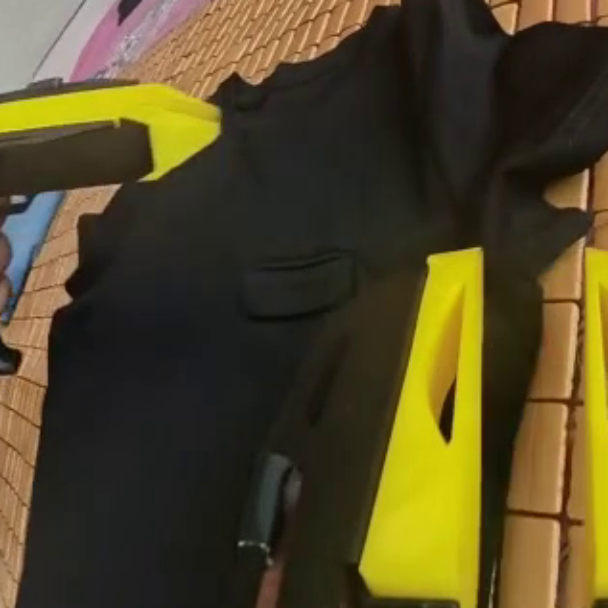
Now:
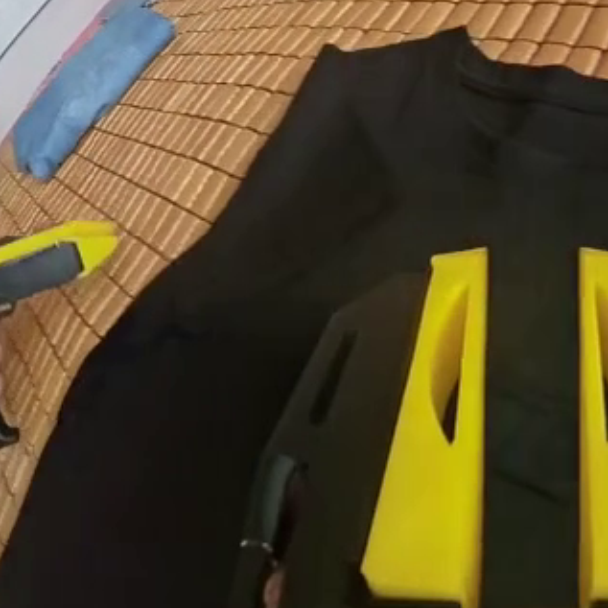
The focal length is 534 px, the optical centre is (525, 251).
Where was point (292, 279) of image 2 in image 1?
[150, 277]
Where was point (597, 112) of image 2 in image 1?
[305, 84]
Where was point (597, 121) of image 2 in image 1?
[305, 89]
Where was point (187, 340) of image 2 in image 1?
[98, 351]
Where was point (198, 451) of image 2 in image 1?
[110, 415]
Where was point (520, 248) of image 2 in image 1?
[264, 186]
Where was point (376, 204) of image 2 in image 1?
[191, 207]
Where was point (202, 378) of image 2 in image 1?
[108, 368]
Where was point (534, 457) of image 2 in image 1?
[273, 300]
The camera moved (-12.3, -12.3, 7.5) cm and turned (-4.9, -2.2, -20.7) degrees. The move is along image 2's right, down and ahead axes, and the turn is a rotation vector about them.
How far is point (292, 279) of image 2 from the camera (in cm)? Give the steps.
In image 1: (150, 277)
Lens distortion: too large to triangulate
Depth by eye ≈ 27.4 cm
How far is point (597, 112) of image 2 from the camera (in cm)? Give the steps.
In image 1: (305, 84)
Lens distortion: too large to triangulate
Depth by eye ≈ 27.1 cm
